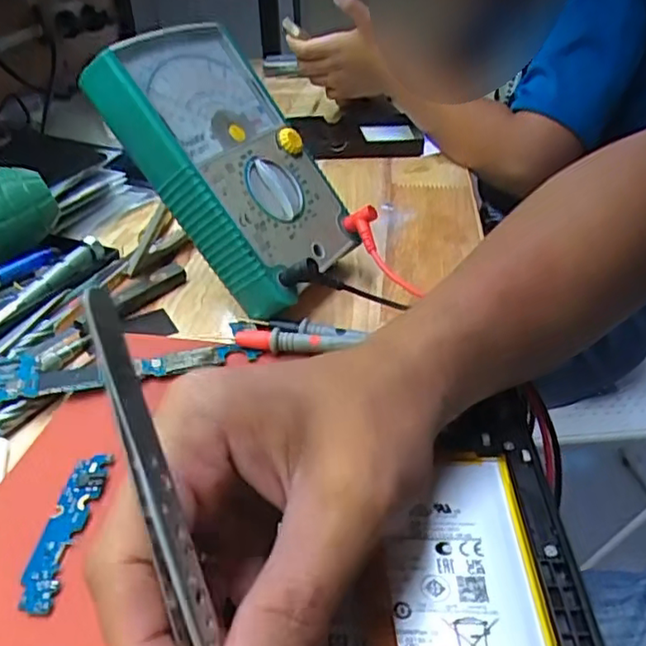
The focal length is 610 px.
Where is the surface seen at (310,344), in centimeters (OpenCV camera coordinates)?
(-0.7, 1.1, 32.4)

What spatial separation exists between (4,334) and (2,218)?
0.089m

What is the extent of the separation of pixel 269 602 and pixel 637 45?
62.5cm

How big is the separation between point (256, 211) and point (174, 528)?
234 mm

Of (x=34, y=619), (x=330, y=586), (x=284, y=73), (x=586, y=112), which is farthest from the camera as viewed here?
(x=284, y=73)

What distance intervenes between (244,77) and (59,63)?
55.2cm

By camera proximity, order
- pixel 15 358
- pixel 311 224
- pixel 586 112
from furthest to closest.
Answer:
1. pixel 586 112
2. pixel 311 224
3. pixel 15 358

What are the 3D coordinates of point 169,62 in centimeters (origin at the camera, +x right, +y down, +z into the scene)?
(-8.6, -14.6, 34.4)

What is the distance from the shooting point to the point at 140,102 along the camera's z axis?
12.65 inches

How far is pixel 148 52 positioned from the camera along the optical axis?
1.098ft

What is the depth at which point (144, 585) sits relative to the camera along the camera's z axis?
0.472 ft

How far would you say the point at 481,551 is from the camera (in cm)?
22.3

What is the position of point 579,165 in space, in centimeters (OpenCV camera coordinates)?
(14.3, -8.8, 34.1)

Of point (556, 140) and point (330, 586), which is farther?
point (556, 140)

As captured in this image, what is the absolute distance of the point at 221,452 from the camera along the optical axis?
159 mm

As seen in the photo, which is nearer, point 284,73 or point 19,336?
point 19,336

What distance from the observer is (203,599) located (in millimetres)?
146

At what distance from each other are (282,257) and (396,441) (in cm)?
19.6

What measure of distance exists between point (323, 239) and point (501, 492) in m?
0.195

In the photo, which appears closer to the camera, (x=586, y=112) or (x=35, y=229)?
(x=35, y=229)

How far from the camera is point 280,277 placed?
34.5 cm

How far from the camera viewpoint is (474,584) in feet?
0.695

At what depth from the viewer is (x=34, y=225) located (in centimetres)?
41.2
